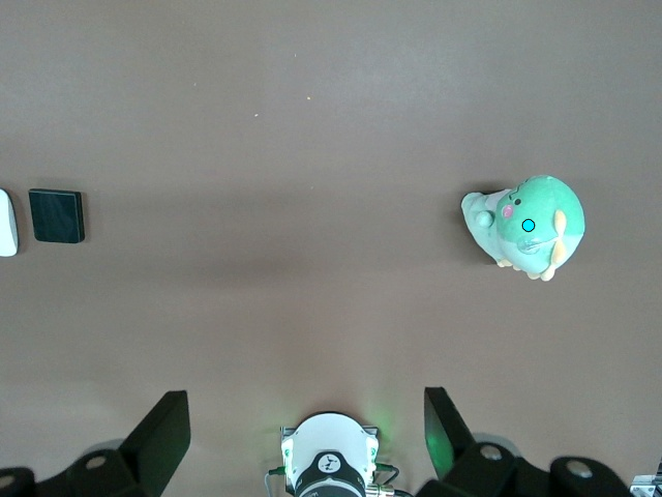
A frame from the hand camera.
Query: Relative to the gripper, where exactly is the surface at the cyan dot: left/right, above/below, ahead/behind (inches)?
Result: Right 9.9 inches, then up 2.1 inches, then forward 12.9 inches.
